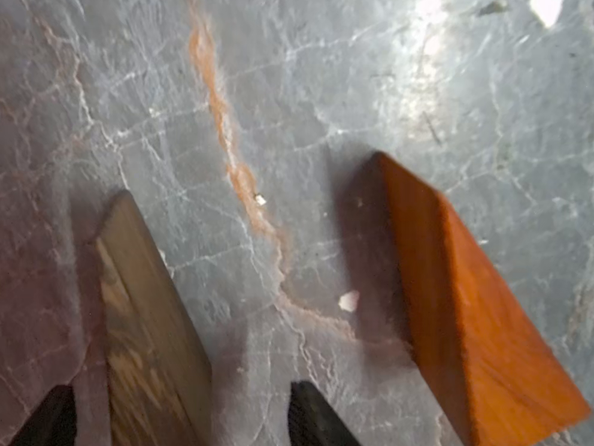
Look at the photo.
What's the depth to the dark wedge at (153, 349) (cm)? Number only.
8.8

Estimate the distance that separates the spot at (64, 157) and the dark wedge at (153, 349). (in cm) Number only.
5.1

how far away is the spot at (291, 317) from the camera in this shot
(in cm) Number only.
12.5

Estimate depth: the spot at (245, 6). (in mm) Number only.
90

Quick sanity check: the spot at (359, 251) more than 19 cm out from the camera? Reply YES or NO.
NO.

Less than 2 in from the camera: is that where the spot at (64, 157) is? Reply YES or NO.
NO.

